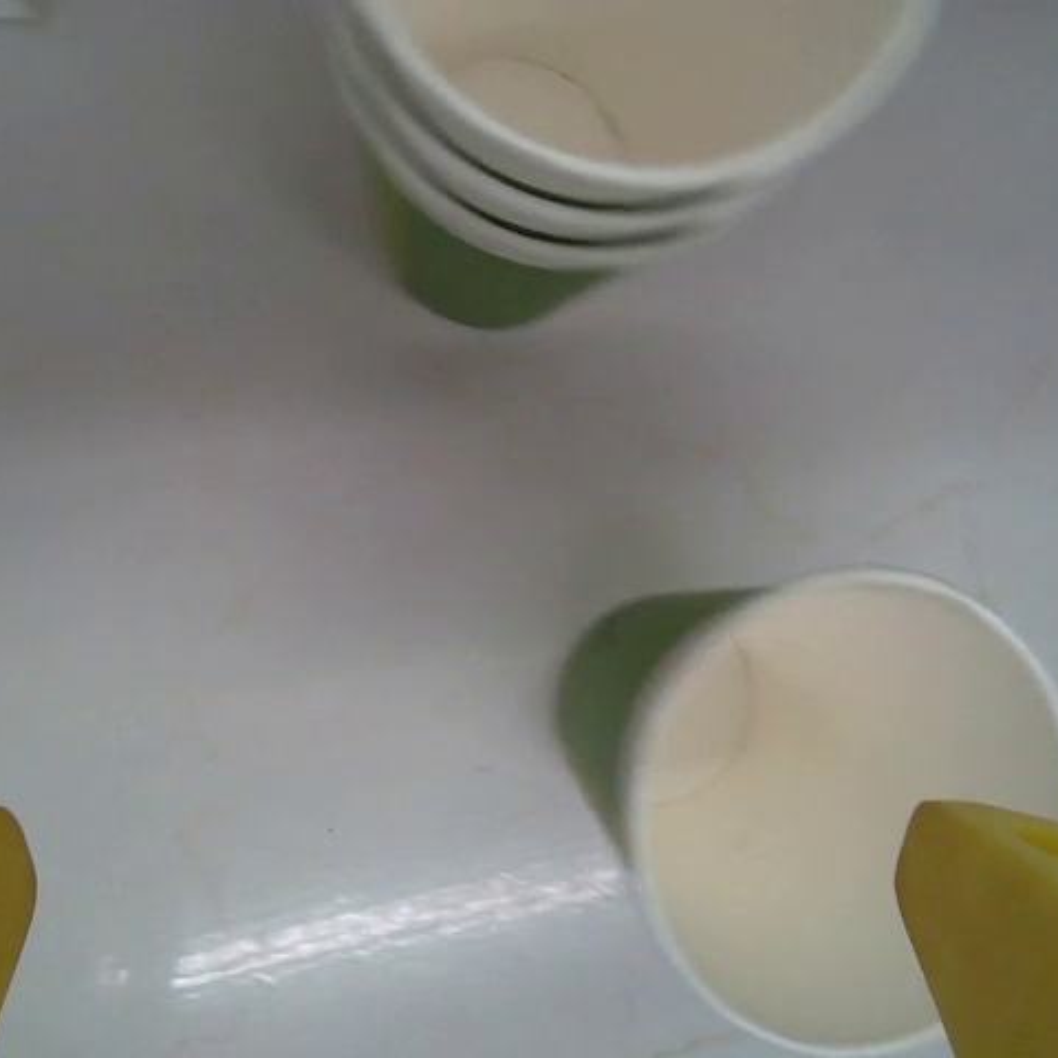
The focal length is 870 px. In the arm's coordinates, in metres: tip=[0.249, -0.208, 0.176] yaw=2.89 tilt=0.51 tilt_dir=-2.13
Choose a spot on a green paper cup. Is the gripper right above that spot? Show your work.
Green paper cup: at (759, 737)
Spot straight below the gripper: (370, 671)
Offset right in the picture ≈ 0.119 m
Offset up in the picture ≈ -0.024 m
Picture right, in the arm's axes = (cos(yaw), sin(yaw)) = (cos(2.89), sin(2.89)) = (-0.969, 0.249)
Picture up, in the arm's axes = (-sin(yaw), cos(yaw)) = (-0.249, -0.969)
Move = offset right × picture right + offset up × picture up = 0.119 × (-0.969, 0.249) + (-0.024) × (-0.249, -0.969) = (-0.109, 0.053) m
Goal = tip + move = (0.249, -0.208) + (-0.109, 0.053) = (0.140, -0.155) m
Distance to move = √((-0.109)² + 0.053²) = 0.121 m
Lined up (within 0.02 m)? 0.121 ≥ 0.02, so no
